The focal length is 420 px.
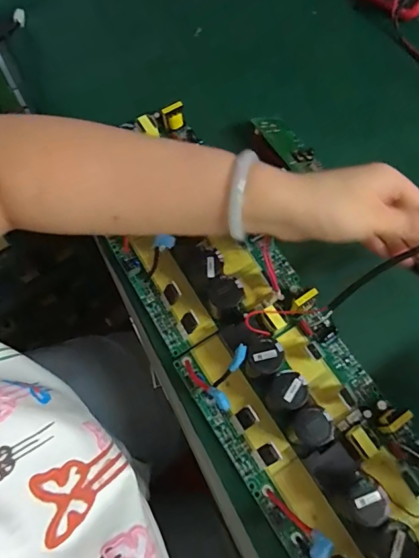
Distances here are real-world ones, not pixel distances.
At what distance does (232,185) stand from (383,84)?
34.9 centimetres

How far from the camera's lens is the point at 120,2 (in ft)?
1.744

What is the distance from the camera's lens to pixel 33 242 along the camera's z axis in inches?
28.40

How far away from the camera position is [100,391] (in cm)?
55.9

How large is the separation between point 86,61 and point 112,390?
0.410m

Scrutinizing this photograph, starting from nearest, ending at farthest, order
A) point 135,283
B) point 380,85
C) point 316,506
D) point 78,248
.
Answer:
point 316,506 < point 135,283 < point 380,85 < point 78,248

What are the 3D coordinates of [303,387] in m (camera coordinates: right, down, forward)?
(0.073, 0.082, 0.326)

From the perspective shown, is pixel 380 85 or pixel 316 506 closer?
pixel 316 506

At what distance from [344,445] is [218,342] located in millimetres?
136

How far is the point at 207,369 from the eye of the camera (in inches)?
15.04

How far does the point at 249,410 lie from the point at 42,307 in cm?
63.3

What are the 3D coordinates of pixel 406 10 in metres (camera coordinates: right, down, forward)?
(0.252, -0.343, 0.509)

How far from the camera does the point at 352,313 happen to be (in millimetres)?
396

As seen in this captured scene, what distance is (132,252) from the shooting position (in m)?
0.415

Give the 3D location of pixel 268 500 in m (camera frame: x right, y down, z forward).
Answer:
(0.048, 0.175, 0.346)

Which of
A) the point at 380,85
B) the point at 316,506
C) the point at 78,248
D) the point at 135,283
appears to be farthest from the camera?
the point at 78,248

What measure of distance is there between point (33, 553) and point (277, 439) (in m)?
0.194

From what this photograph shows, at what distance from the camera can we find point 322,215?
28.9cm

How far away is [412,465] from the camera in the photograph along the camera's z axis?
349 millimetres

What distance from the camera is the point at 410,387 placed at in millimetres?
375

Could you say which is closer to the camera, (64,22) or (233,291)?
(233,291)

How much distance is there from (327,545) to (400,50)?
0.552 metres

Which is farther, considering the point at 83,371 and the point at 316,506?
the point at 83,371
